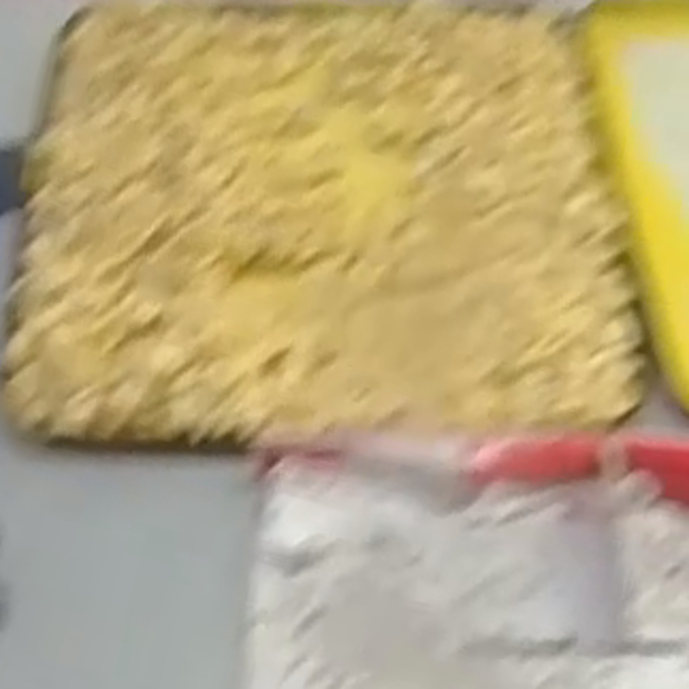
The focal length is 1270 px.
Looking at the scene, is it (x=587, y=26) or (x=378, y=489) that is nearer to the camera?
(x=378, y=489)

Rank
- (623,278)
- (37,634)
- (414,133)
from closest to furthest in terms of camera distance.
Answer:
(37,634) < (623,278) < (414,133)

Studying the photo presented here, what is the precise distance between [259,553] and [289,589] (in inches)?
0.65

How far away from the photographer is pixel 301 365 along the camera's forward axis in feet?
1.528

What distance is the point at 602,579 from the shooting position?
42.1 centimetres

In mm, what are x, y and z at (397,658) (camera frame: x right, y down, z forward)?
(17, 102, 412)

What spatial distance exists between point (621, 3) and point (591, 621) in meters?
0.314

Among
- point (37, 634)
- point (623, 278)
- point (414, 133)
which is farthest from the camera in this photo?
point (414, 133)

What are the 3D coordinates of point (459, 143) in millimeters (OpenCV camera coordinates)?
(49, -85, 539)

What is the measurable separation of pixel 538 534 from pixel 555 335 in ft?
0.279

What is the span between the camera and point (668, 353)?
47.6cm

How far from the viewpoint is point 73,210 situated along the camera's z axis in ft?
1.639

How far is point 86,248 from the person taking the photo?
1.608 feet

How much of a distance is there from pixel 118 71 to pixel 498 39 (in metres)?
0.171

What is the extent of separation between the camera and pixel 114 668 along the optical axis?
1.347 feet

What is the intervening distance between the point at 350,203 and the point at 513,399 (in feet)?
0.375

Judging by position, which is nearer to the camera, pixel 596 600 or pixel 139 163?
pixel 596 600

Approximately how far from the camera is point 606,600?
0.418 m

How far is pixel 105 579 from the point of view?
0.429 metres

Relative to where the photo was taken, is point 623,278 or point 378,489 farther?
point 623,278

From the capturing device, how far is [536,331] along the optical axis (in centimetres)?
48.1

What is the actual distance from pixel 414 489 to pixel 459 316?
3.12 inches

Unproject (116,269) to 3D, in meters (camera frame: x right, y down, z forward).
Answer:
(-0.088, -0.029, 0.487)
